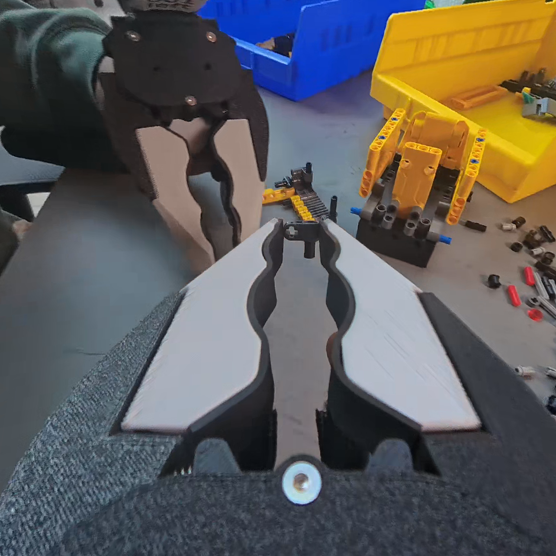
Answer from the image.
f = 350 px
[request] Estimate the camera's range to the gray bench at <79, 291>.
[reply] About 10 inches from the camera.
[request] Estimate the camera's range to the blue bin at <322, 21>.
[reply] About 14 inches from the camera.
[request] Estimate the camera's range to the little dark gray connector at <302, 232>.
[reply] About 6 inches from the camera.
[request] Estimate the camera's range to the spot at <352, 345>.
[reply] About 3 inches from the camera.
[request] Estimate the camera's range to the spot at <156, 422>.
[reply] About 3 inches from the camera.
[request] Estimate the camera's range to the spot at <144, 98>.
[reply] About 8 inches from the camera.
